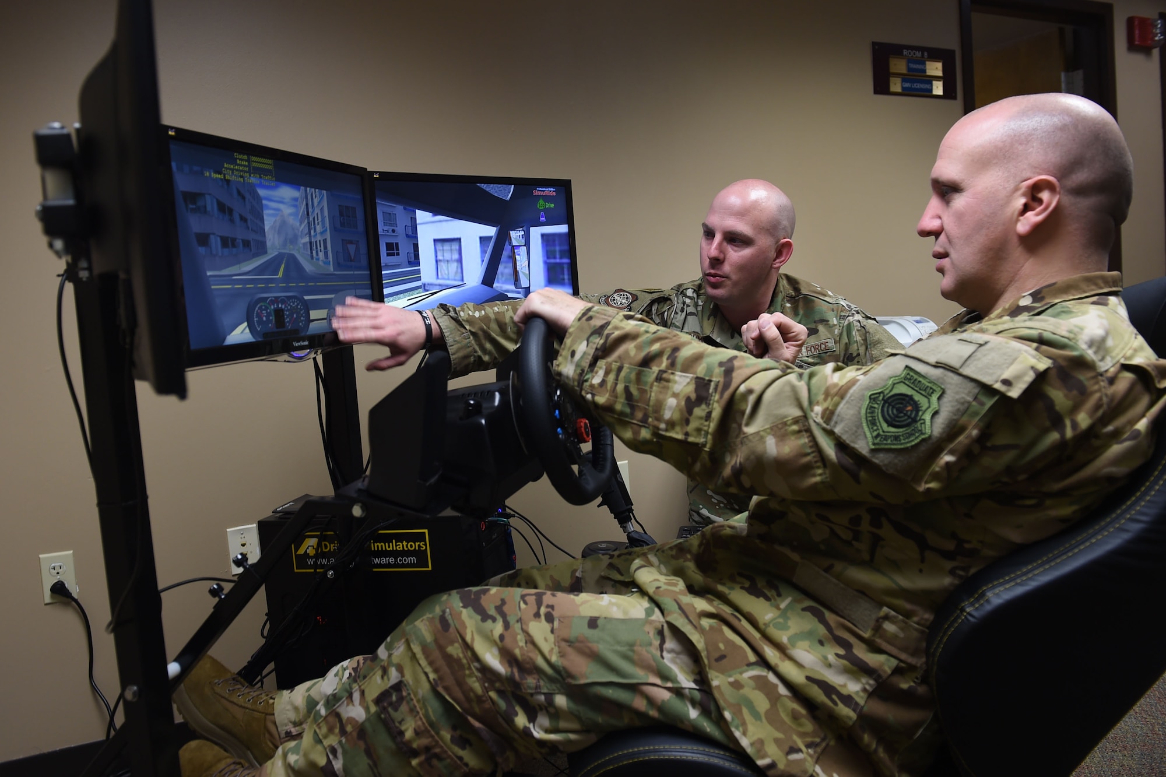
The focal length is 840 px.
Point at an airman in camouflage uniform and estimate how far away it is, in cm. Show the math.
Pixel: (821, 509)
Endpoints: (191, 774), (1128, 187)
Size in pixels = √((1128 − 191)² + (774 − 187)²) = 1106 px
Physical size ≈ 156.0 cm
Depth = focal length × physical size ÷ size in pixels = 840 × 156.0 ÷ 1106 = 118.5 cm
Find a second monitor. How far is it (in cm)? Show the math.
Pixel: (472, 238)
Endpoints: (379, 236), (572, 238)
Size in pixels = √((572 − 379)² + (238 − 236)²) = 193 px
Physical size ≈ 47.7 cm
Depth = focal length × physical size ÷ size in pixels = 840 × 47.7 ÷ 193 = 207.6 cm
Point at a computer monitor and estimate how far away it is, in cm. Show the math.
Pixel: (264, 246)
Endpoints: (232, 141), (297, 354)
Size in pixels = √((297 − 232)² + (354 − 141)²) = 223 px
Physical size ≈ 36.6 cm
Depth = focal length × physical size ÷ size in pixels = 840 × 36.6 ÷ 223 = 137.9 cm
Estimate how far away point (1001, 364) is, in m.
1.026
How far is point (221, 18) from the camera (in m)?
2.112
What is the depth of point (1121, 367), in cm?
106.2
